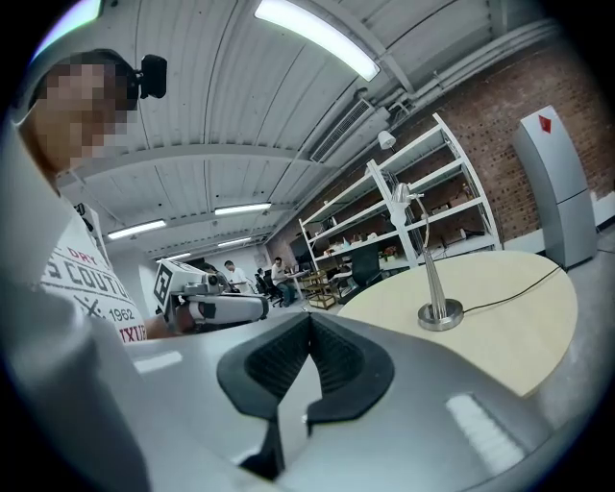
Depth reading at point x=236, y=225 in cm? Digits only. 426
What is the true 3D distance from point x=199, y=311 to point x=383, y=317 in cm? Digits only. 62
Does point x=367, y=152 lie farther from the camera than point x=349, y=283? No
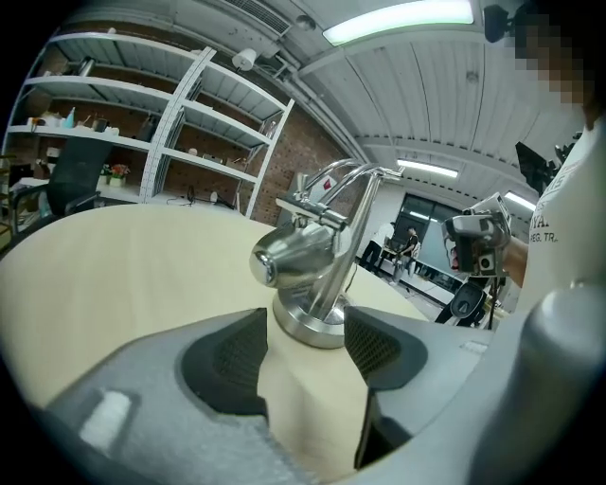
Depth reading at point x=366, y=211 in cm? Digits only. 18
What is the true 3D distance from point x=352, y=138 to point x=366, y=214 in cm? Digits only. 292
Does point x=412, y=185 lie farther from the camera than point x=319, y=289? Yes
